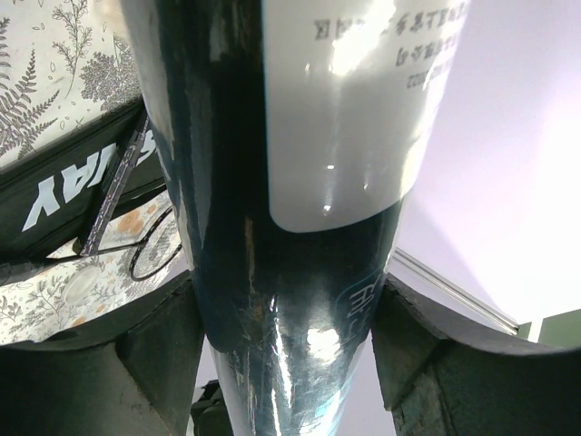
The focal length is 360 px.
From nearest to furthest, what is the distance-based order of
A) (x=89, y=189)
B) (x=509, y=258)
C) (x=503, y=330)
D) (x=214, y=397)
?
(x=89, y=189), (x=214, y=397), (x=509, y=258), (x=503, y=330)

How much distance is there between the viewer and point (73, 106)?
33.1 cm

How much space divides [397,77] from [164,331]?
7.9 cm

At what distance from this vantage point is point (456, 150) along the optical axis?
2.303 feet

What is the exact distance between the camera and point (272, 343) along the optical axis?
101 mm

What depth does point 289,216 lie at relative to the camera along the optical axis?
73 mm

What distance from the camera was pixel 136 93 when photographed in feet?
1.308

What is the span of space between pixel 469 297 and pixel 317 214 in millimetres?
1132

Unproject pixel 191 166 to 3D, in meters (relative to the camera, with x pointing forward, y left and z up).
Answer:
(0.072, 0.021, 0.011)

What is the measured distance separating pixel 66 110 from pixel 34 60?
59 mm

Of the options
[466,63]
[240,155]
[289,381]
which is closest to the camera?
[240,155]

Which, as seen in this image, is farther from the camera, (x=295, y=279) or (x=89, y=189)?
(x=89, y=189)

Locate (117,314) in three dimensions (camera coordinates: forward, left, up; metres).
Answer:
(0.086, 0.042, -0.023)

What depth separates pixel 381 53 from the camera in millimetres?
57

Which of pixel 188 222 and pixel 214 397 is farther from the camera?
pixel 214 397

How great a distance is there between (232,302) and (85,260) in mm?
504

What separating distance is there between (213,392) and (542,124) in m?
0.658

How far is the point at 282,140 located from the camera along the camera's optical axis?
63 mm

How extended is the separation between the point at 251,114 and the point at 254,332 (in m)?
0.063

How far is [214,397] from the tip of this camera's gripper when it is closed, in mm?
397

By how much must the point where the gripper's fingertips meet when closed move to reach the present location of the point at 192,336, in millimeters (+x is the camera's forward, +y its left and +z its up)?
(-34, 30, -18)

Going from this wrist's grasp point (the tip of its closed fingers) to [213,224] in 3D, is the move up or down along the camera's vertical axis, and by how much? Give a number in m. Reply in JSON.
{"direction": "up", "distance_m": 0.019}

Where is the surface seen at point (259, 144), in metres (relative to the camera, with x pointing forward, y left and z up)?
(0.063, 0.006, 0.014)

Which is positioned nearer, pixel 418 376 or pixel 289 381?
pixel 418 376

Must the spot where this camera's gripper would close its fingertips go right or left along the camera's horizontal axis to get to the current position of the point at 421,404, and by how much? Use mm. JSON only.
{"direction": "right", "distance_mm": 32}

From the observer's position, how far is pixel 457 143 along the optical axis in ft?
2.260

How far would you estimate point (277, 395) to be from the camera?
4.76 inches
